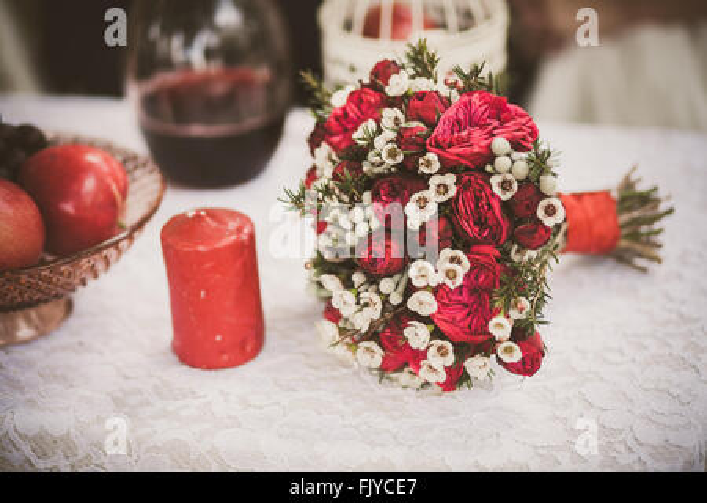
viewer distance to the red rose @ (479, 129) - 57.7 cm.
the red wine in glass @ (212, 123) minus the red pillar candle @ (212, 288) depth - 20.3 cm.
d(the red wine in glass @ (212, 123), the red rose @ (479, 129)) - 32.4 cm.
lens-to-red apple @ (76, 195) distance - 66.6 cm.
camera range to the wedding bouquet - 58.8 cm.
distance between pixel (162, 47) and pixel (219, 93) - 7.5 cm.
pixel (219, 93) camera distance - 83.2 cm.
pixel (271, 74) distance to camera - 86.3 cm.
